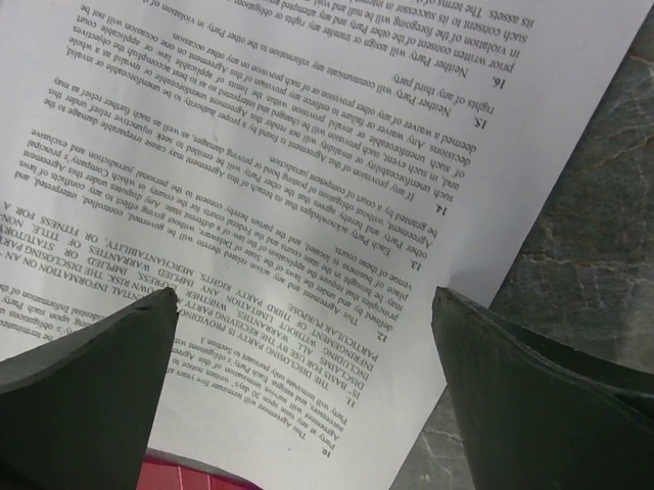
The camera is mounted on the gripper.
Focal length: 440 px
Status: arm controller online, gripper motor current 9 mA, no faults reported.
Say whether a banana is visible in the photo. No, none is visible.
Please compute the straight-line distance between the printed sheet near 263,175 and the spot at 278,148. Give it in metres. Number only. 0.012
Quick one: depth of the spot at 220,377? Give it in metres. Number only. 0.187
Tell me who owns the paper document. Can't tell from the photo.
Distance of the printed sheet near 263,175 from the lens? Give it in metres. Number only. 0.167
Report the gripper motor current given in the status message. The gripper motor current is 9 mA.
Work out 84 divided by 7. It's 12.
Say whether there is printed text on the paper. Yes, there is.
